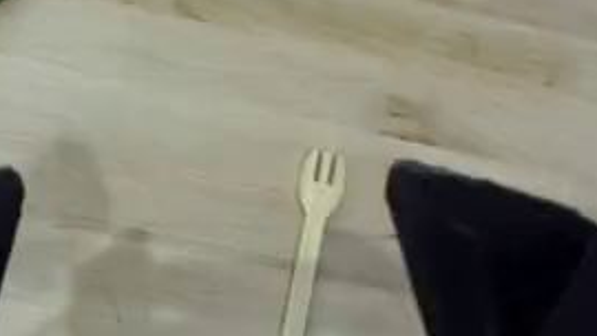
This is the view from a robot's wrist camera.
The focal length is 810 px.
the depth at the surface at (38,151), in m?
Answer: The surface at (38,151) is at a depth of 0.447 m.
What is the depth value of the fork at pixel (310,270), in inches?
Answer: The camera is separated from the fork at pixel (310,270) by 18.6 in.
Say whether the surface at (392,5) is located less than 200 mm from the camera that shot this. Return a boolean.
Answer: False
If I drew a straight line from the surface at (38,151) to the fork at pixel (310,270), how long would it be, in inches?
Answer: A string stretched from the surface at (38,151) to the fork at pixel (310,270) would measure 6.7 in.
